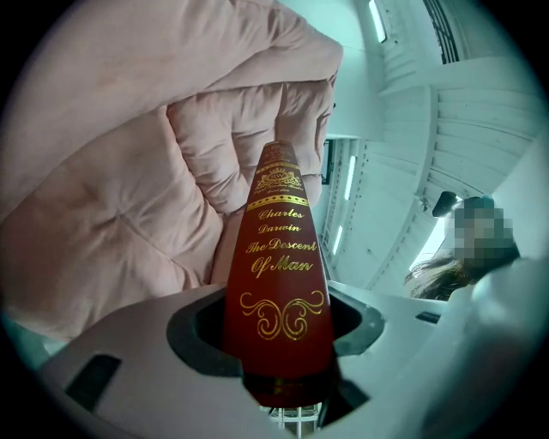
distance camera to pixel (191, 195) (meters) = 0.28
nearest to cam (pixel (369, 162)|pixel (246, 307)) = pixel (246, 307)
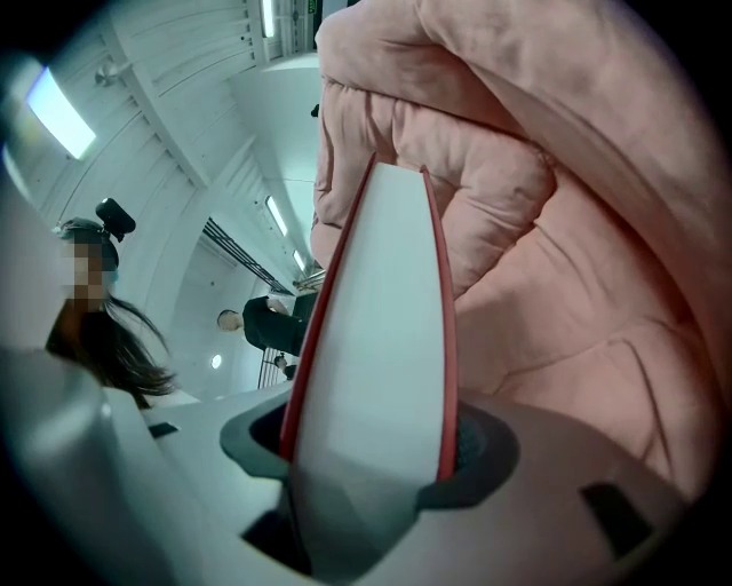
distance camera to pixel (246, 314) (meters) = 1.37
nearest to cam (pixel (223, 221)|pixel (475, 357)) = pixel (475, 357)
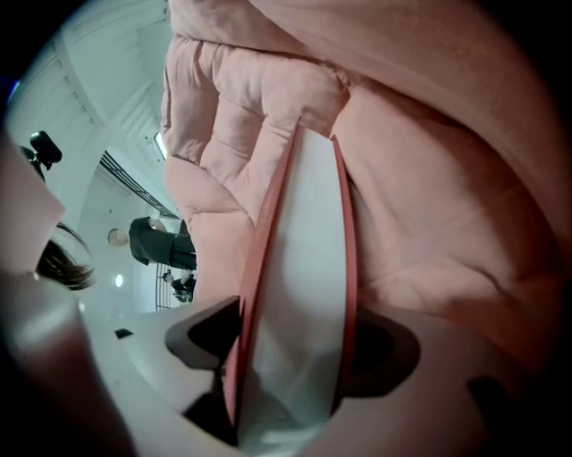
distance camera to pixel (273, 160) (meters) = 0.23
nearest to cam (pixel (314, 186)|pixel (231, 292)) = pixel (314, 186)
